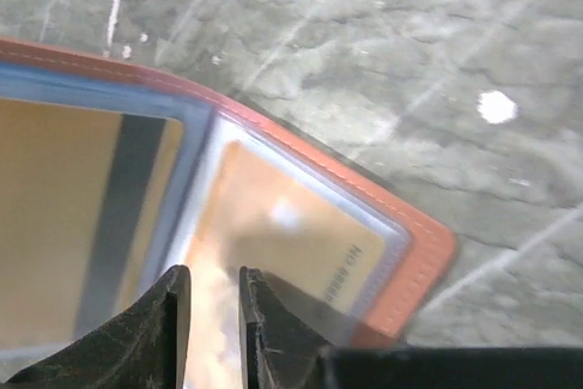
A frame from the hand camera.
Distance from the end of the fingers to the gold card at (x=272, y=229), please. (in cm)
2.2 centimetres
